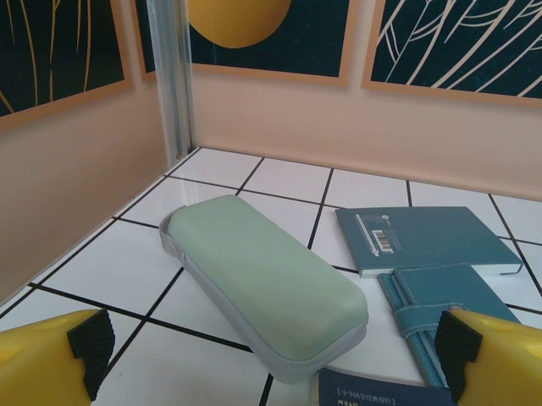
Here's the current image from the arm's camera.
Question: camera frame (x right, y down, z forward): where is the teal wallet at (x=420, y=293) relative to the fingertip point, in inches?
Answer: (4.5, 1.3, 6.4)

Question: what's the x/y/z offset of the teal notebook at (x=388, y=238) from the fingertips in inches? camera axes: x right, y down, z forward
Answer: (4.4, -0.1, 8.7)

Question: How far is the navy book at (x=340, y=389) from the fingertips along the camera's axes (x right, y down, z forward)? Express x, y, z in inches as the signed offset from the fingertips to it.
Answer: (1.5, 2.8, 3.7)

